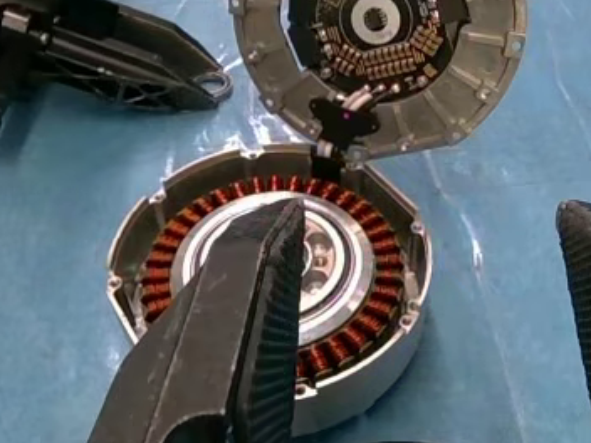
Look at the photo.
Depth to the point at (539, 437), please. 19 centimeters
Which is further into the scene, the point at (234, 381) or the point at (294, 32)? the point at (294, 32)
I'm checking: the point at (442, 17) further than 9 centimeters from the camera? (Y/N) Y
What's the camera depth reading for the point at (543, 371)? 20 centimeters
Please tell me the depth of the point at (311, 364) as seen from the camera. 18 centimeters
Can you tell how far the point at (395, 247) is from the camera? 20 centimeters
